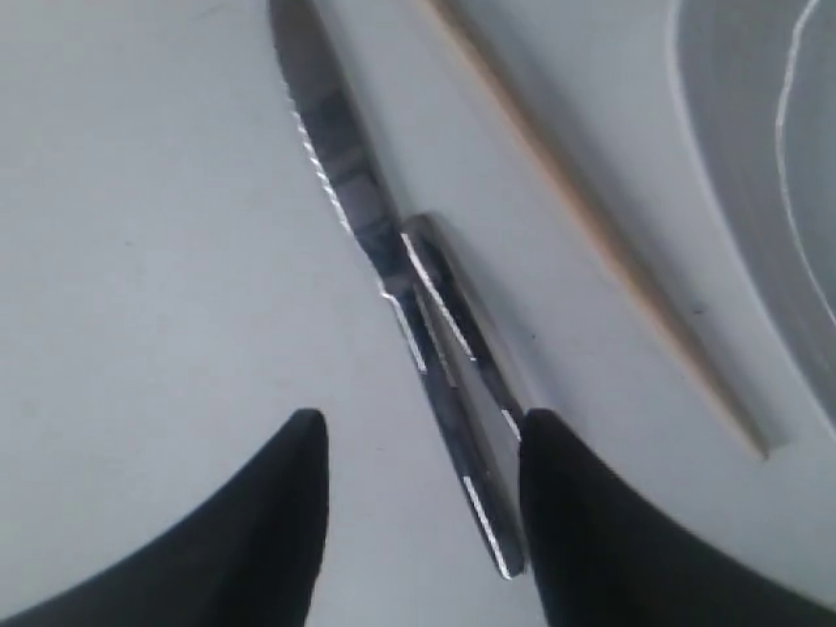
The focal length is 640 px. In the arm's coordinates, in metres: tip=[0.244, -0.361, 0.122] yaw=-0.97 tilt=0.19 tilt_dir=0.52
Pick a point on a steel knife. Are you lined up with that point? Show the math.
Steel knife: at (335, 145)
Where the gripper would land: (416, 337)
Gap right in the image ≈ -0.025 m
Gap up in the image ≈ 0.061 m
Image right, in the arm's axes = (cos(yaw), sin(yaw)) = (cos(-0.97), sin(-0.97)) = (0.565, -0.825)
Image up, in the arm's axes = (-sin(yaw), cos(yaw)) = (0.825, 0.565)
Move = gap right × image right + gap up × image up = -0.025 × (0.565, -0.825) + 0.061 × (0.825, 0.565) = (0.036, 0.055) m
New position = tip + move = (0.244, -0.361) + (0.036, 0.055) = (0.280, -0.306) m
Distance to move = √(0.036² + 0.055²) = 0.066 m
Lined up (within 0.02 m)? 0.066 ≥ 0.02, so no
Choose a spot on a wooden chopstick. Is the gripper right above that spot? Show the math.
Wooden chopstick: at (587, 222)
Where the gripper would land: (416, 337)
Gap right in the image ≈ 0.053 m
Gap up in the image ≈ 0.038 m
Image right, in the arm's axes = (cos(yaw), sin(yaw)) = (cos(-0.97), sin(-0.97)) = (0.565, -0.825)
Image up, in the arm's axes = (-sin(yaw), cos(yaw)) = (0.825, 0.565)
Move = gap right × image right + gap up × image up = 0.053 × (0.565, -0.825) + 0.038 × (0.825, 0.565) = (0.061, -0.022) m
New position = tip + move = (0.244, -0.361) + (0.061, -0.022) = (0.305, -0.383) m
Distance to move = √(0.061² + (-0.022)²) = 0.065 m
Lined up (within 0.02 m)? 0.065 ≥ 0.02, so no
